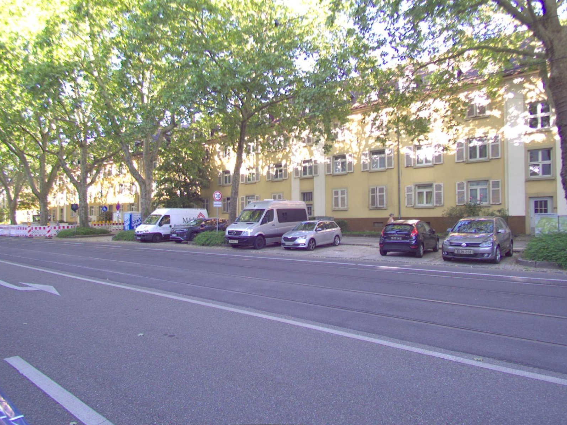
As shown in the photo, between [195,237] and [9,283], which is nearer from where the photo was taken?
[9,283]

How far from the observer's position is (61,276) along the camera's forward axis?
30.0 ft

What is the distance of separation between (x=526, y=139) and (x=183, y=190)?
30377mm

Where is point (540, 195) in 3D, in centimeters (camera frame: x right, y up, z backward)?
(1567, 103, -2230)

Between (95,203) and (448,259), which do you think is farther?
(95,203)

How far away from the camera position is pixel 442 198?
25.6 metres

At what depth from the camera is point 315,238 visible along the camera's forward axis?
58.3 ft

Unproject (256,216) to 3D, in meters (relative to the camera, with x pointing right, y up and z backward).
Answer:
(-1.56, -0.24, -20.38)

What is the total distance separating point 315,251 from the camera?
1797 centimetres

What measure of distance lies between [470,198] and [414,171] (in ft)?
13.8

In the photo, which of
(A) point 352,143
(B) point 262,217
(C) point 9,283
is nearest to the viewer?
(C) point 9,283

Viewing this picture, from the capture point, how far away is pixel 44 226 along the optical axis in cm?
3936

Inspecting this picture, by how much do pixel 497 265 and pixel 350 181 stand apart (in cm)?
1842

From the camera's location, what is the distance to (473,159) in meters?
24.7

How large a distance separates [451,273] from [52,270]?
37.4ft

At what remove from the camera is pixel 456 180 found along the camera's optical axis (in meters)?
25.2

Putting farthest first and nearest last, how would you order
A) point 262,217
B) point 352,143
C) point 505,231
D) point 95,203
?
point 95,203 → point 352,143 → point 262,217 → point 505,231

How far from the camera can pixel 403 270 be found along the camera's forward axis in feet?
32.3

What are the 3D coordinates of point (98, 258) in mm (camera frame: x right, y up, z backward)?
(-7341, -1772, -13732)

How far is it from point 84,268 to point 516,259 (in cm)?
1490

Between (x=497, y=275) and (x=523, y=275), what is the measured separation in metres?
1.02

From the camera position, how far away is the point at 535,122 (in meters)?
27.9
